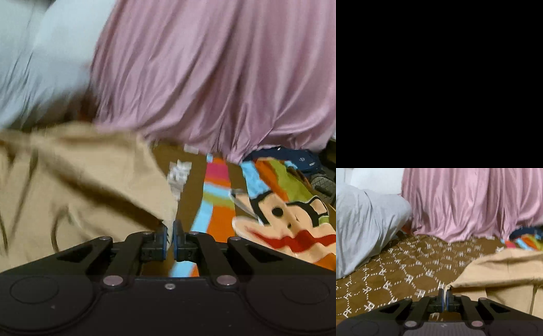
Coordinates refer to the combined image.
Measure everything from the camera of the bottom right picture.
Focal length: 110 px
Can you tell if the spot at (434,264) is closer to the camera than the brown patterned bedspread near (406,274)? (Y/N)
N

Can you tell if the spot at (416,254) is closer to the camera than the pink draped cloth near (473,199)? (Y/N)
Y

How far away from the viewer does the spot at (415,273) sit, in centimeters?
approximately 37.0 centimeters

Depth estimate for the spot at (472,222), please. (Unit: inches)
approximately 32.9 inches

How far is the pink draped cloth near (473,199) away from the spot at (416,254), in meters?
approximately 0.616 meters

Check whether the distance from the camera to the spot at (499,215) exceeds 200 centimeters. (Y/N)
N

